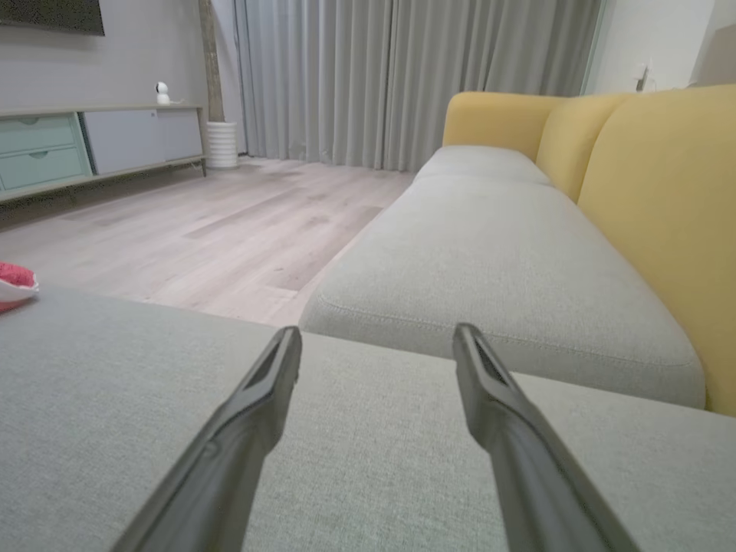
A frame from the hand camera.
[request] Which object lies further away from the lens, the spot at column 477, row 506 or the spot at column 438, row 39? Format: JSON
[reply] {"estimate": "spot at column 438, row 39"}
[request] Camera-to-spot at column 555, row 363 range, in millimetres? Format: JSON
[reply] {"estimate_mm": 458}
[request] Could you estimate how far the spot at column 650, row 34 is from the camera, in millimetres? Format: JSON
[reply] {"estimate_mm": 1767}
